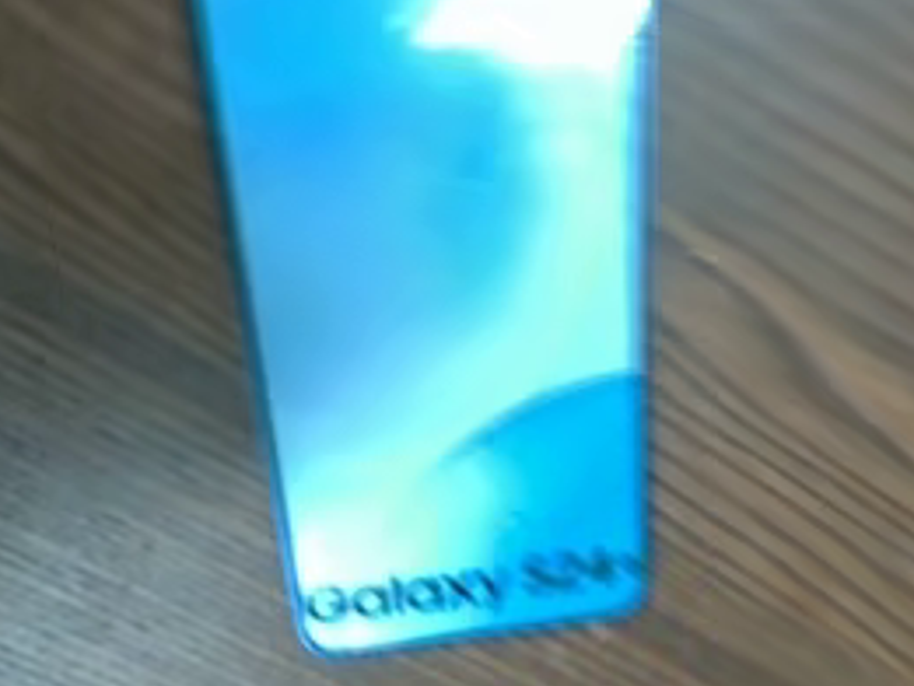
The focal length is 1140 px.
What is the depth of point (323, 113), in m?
0.194
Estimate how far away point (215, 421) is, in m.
0.223
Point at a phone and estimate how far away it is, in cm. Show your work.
Pixel: (421, 225)
Endpoints: (232, 248), (646, 248)
Apparent span = 646 − 232 = 414 px
Real span ≈ 7.6 cm
Distance from the camera = focal length × real span ÷ apparent span = 1140 × 7.6 ÷ 414 = 20.9 cm
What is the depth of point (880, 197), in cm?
22.6
